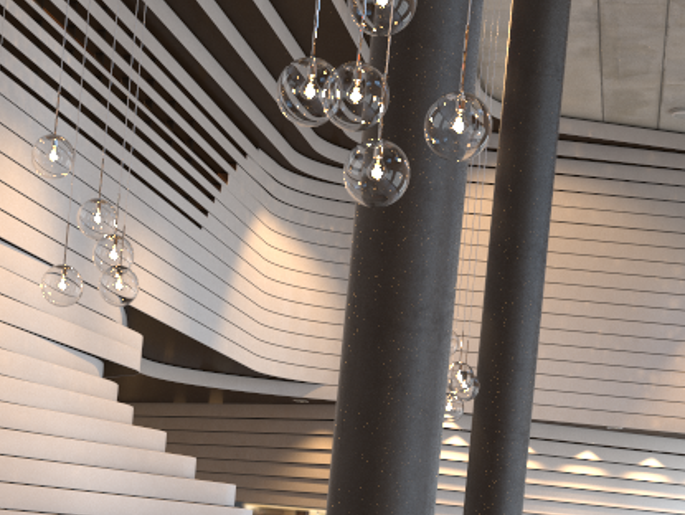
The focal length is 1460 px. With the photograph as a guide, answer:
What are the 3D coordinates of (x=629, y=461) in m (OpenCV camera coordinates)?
(3.57, 2.52, 18.12)

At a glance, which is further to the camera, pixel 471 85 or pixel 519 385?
pixel 519 385

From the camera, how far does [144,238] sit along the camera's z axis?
1261cm

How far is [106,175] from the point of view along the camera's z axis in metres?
11.7

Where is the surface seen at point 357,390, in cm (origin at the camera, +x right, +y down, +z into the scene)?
(5, 45, 494)

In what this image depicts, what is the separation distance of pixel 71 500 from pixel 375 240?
5.52 m

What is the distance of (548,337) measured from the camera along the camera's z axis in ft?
57.0

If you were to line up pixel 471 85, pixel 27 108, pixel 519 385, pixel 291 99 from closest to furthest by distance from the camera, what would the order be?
pixel 291 99, pixel 471 85, pixel 519 385, pixel 27 108

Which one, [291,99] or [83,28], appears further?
[83,28]

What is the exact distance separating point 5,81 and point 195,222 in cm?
444

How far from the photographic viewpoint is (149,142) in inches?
505

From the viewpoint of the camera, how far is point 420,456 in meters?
4.89

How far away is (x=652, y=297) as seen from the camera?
1751 centimetres

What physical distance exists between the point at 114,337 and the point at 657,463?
8710 mm

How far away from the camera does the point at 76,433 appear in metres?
10.3

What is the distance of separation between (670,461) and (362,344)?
554 inches

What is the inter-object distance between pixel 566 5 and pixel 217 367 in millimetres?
7788

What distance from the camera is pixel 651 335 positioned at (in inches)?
686

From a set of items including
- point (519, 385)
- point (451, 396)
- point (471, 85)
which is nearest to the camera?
point (471, 85)

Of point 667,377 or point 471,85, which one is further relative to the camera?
point 667,377

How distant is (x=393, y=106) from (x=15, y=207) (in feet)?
18.0

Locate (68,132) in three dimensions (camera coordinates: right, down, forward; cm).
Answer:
(-201, -90, 1091)

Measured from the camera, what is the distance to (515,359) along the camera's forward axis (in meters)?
9.27
